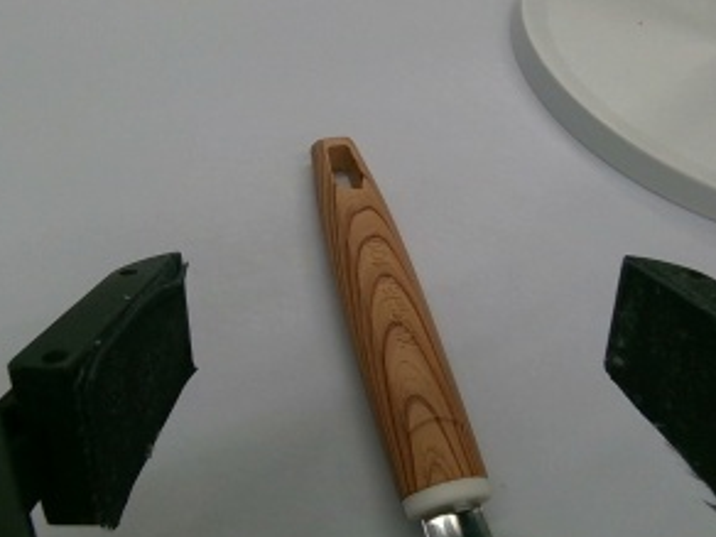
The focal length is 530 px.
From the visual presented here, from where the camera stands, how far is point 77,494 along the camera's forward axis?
0.220ft

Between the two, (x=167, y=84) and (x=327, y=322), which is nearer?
(x=327, y=322)

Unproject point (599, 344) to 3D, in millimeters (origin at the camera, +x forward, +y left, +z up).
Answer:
(163, -73, -23)

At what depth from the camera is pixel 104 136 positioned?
0.195 meters

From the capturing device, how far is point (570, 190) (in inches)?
7.72

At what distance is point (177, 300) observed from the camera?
9.2 cm

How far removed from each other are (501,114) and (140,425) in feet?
0.609

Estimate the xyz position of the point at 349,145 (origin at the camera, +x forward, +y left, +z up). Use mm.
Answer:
(182, 3, 42)

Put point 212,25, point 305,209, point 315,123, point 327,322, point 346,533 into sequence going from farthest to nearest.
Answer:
point 212,25 → point 315,123 → point 305,209 → point 327,322 → point 346,533

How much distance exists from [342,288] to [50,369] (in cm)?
9.6

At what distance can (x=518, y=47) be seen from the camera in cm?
23.5

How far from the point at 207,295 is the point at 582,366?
0.114 meters

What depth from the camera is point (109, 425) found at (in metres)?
0.070

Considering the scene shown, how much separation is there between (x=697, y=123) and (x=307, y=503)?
0.199m

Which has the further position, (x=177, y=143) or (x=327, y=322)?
(x=177, y=143)

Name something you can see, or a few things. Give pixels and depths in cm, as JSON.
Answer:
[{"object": "ladle handle", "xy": [396, 332], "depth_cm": 13.7}]

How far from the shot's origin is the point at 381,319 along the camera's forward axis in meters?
0.139

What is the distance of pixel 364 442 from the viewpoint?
13.9 centimetres
